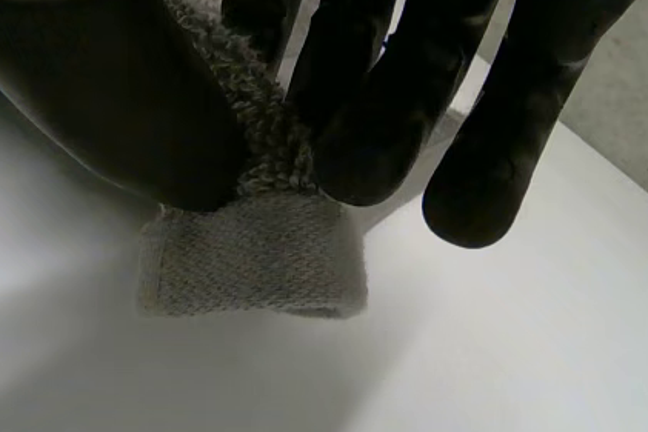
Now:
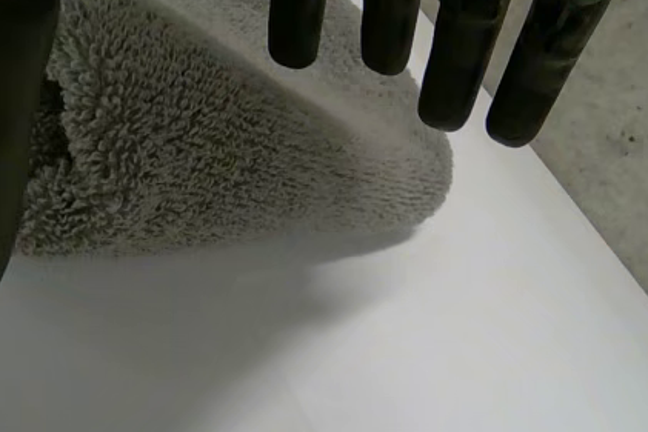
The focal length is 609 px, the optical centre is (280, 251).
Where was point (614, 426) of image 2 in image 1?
[537, 255]
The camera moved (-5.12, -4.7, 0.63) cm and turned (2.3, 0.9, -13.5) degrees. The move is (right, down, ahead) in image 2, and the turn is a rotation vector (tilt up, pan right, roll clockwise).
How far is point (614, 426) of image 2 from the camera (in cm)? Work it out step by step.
Match in image 1: (537, 255)
Lens distortion: small
Without the rotation = (537, 255) rotated by (-2.3, -0.9, 13.5) degrees = (516, 338)
Shift in x = 516 − 614 = -98 px
Pixels from centre = 516 − 280 = 236 px
Depth = (focal length × move right − pixels from centre × move ahead) / shift = (609 × (-5.12) − 236 × 0.63) / (-98) = (-3118.08 − 148.68) / (-98) = -3266.76 / (-98) = 33.3 cm
